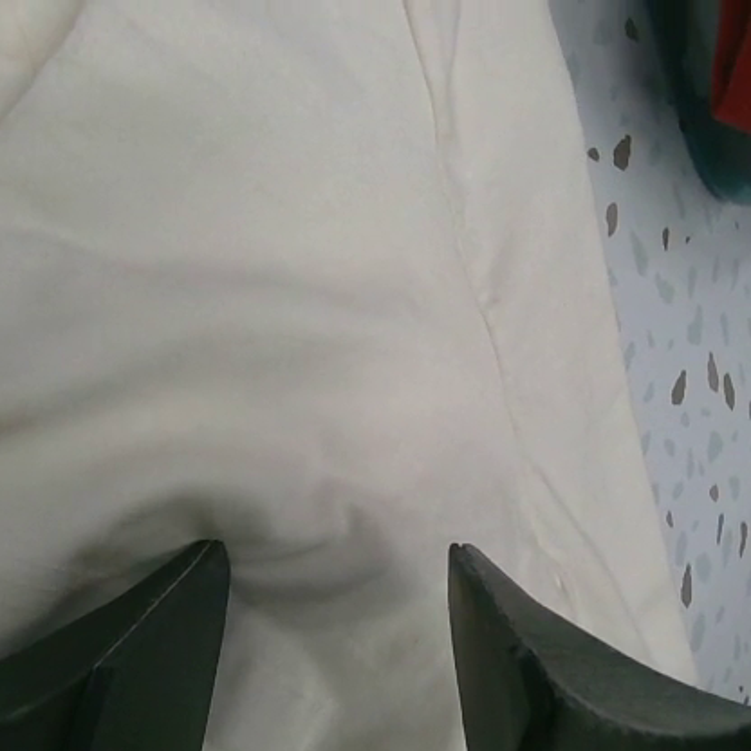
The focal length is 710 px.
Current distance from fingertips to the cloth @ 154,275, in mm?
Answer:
68 mm.
